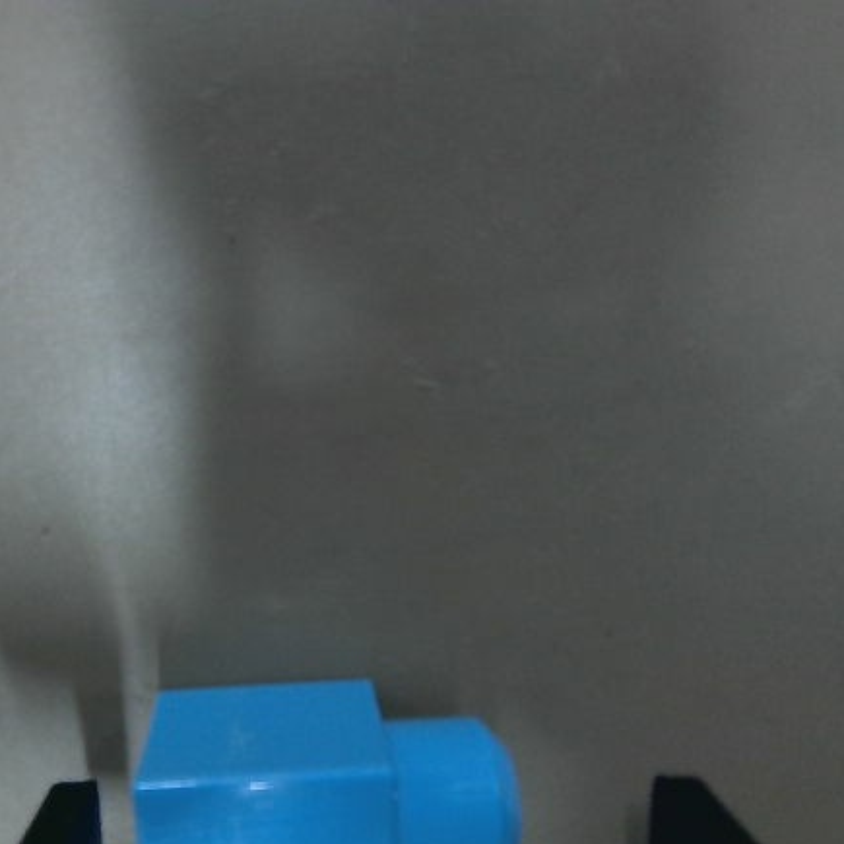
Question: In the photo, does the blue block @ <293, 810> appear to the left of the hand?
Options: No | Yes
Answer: Yes

